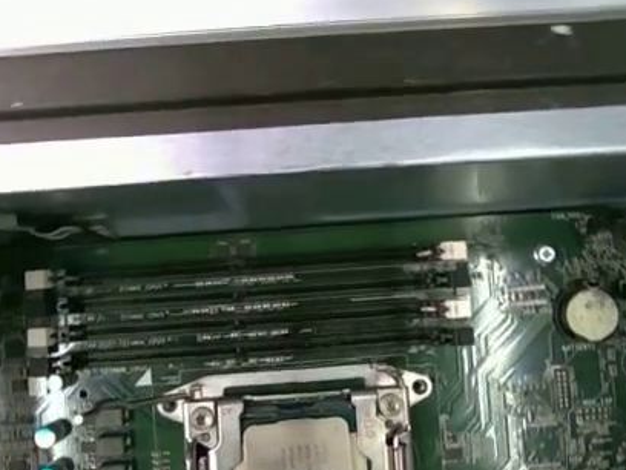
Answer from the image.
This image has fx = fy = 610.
What depth does the camera see the coin battery at?
1. 1089 millimeters 2. 226 millimeters 3. 103 millimeters 4. 497 millimeters
2

I'm curious how wide the coin battery is. I need it in millimeters.
22 millimeters

